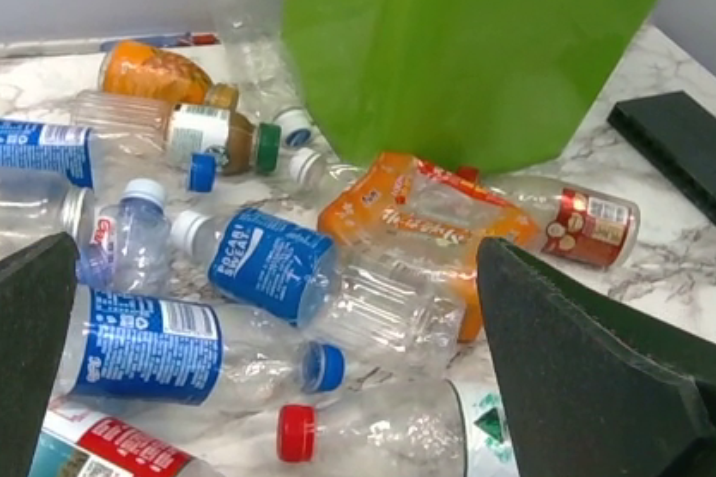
Q1. Does the TCP fall short of the bottle at column 424, row 441 after 100 mm along its heading?
A1. nope

Q2. In which direction and by how much should the end effector translate sideways to align with the bottle at column 424, row 441, in mm? Leave out the unit. Positive means right.
A2. 74

Q3. Estimate how far the label at column 268, row 258 sits to the left or right of the gripper tips. [mm] Leave out the unit. Count right as positive.
A3. -18

Q4. Advance the TCP 200 mm along its approach direction: would it remain short of the label at column 268, row 258?
A4. nope

